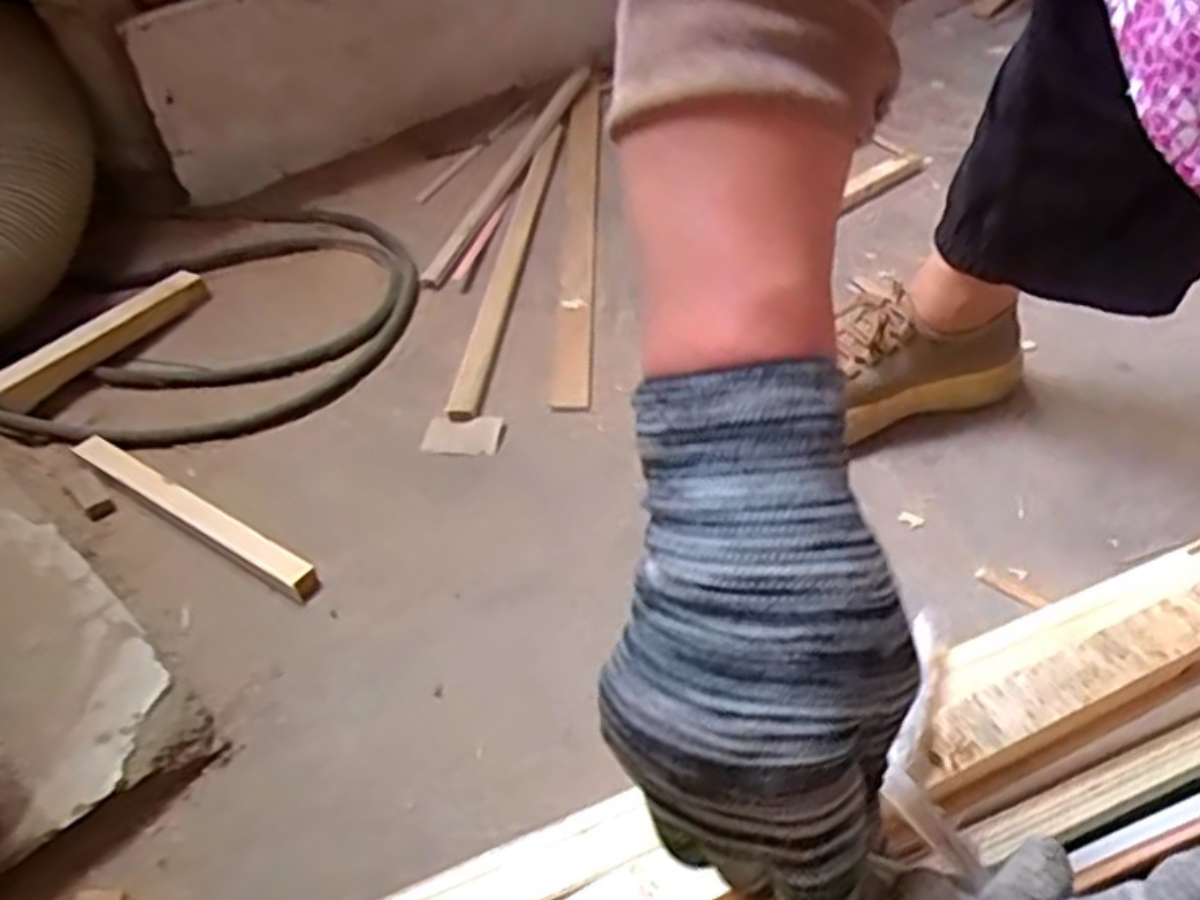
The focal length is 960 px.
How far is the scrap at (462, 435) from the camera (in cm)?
76.7
